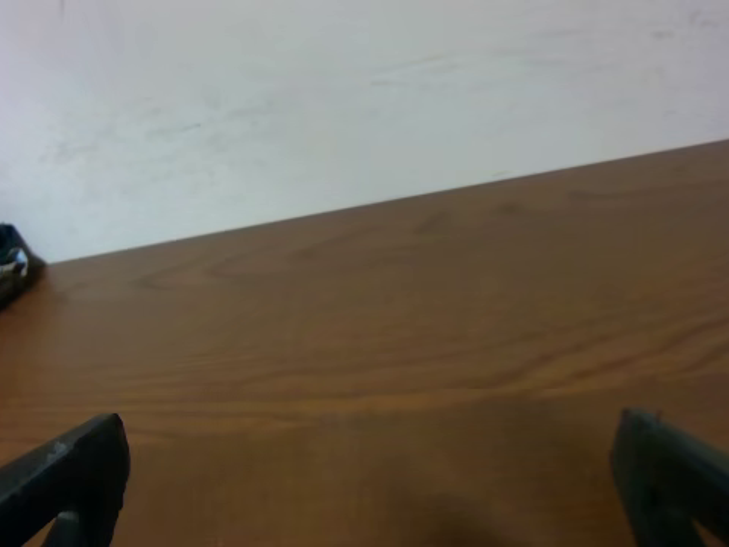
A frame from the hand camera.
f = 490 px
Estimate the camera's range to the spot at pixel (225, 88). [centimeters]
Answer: 53.5
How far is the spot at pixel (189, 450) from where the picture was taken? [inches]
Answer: 13.0
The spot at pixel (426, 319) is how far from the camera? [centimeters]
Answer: 39.5
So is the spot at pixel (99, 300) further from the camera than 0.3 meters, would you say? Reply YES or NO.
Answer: YES.
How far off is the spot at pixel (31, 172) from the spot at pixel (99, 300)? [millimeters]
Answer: 202
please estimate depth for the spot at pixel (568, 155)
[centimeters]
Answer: 55.6
